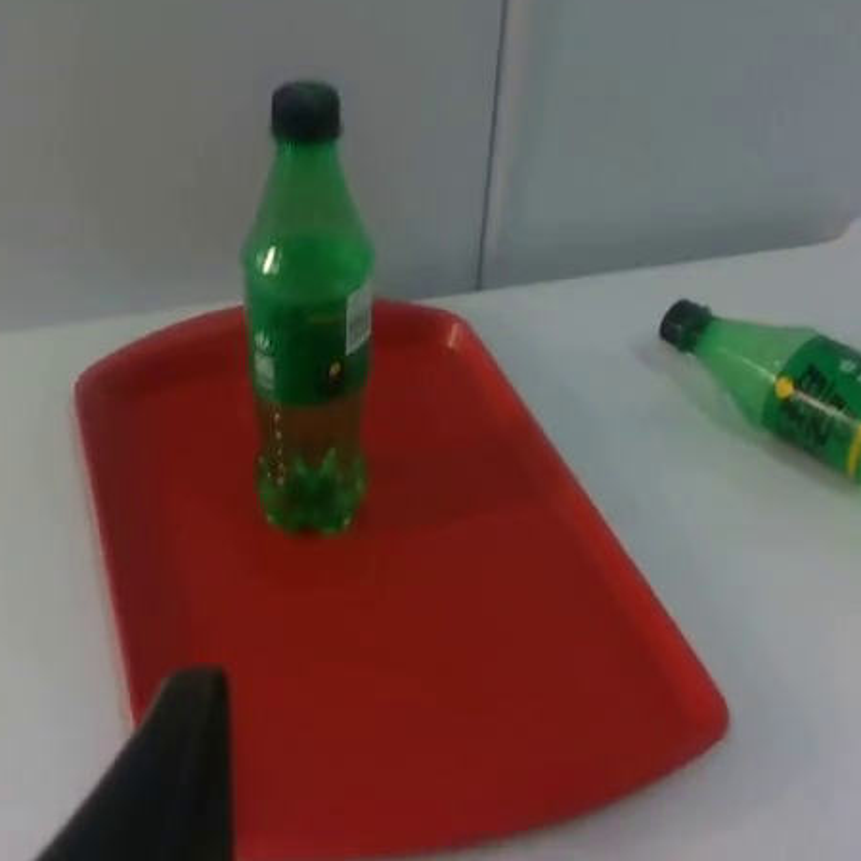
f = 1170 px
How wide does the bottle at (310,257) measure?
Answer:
2.2 in
